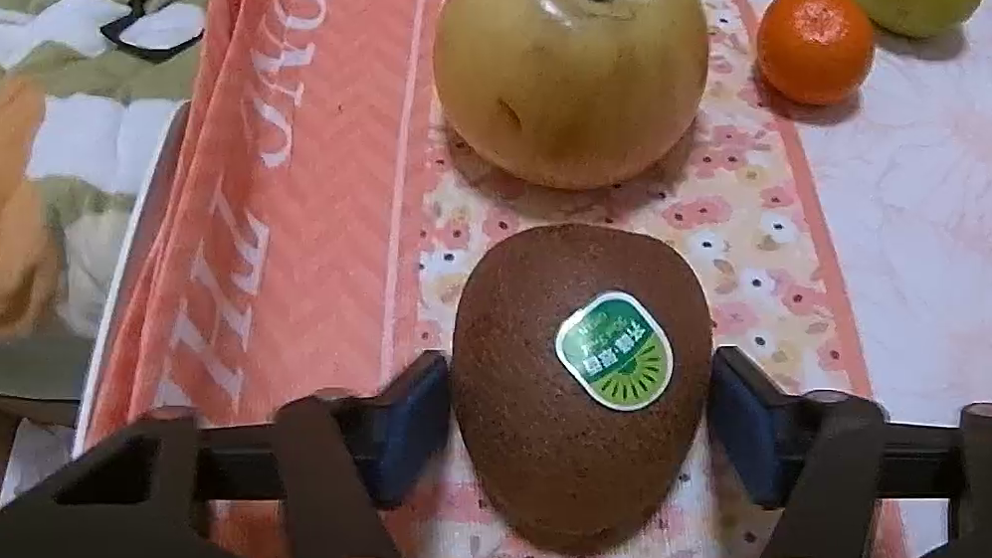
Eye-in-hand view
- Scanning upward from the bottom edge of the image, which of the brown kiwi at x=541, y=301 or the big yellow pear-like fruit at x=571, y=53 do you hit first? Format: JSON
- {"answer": "the brown kiwi"}
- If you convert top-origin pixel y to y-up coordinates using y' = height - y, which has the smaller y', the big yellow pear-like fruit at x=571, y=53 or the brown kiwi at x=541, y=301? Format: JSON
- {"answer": "the brown kiwi"}
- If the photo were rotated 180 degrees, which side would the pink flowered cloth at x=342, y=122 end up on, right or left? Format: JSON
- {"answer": "right"}
